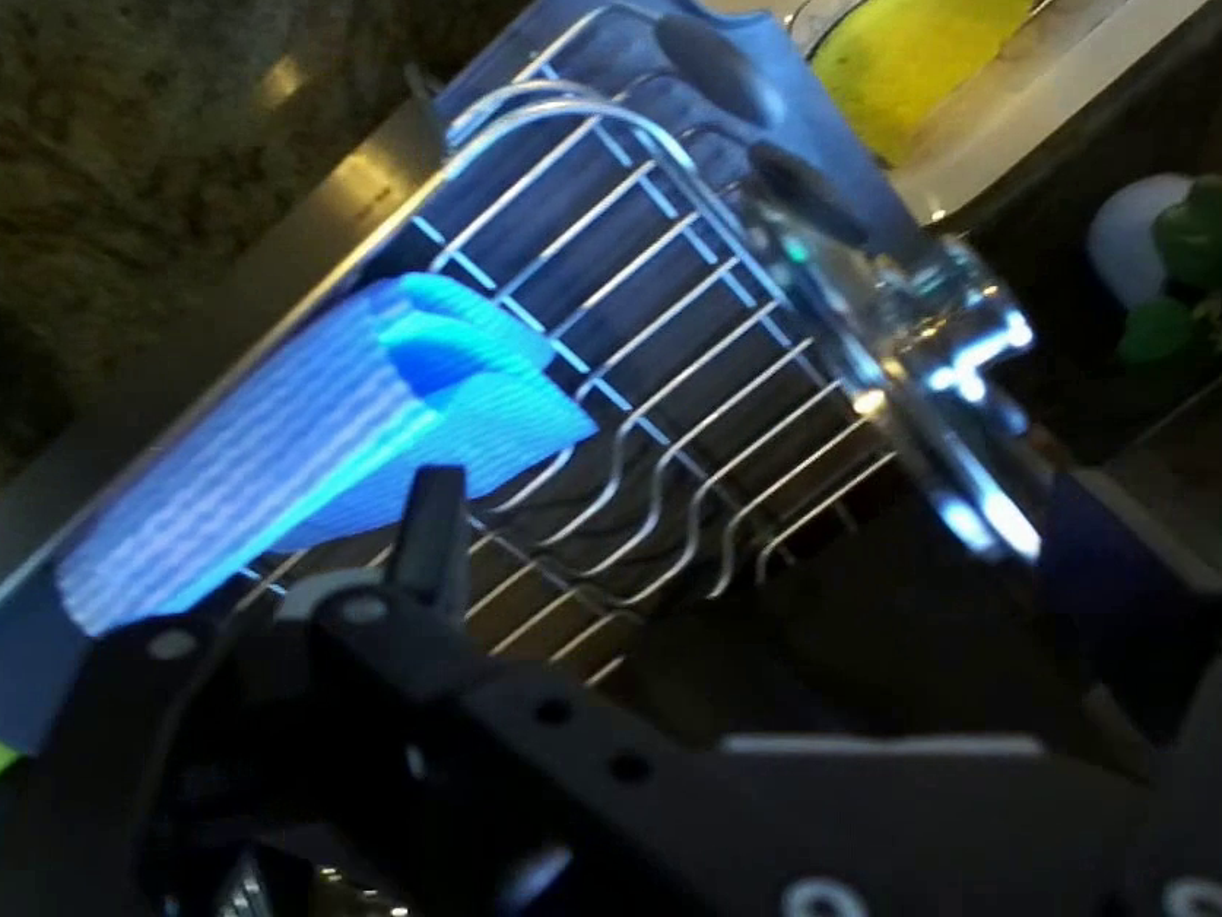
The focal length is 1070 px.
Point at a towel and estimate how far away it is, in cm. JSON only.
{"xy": [408, 386], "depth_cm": 30.2}
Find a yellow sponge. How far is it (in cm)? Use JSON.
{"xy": [933, 24], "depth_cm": 52.7}
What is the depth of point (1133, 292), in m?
0.51
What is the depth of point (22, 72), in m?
0.39
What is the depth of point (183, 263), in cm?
44.5
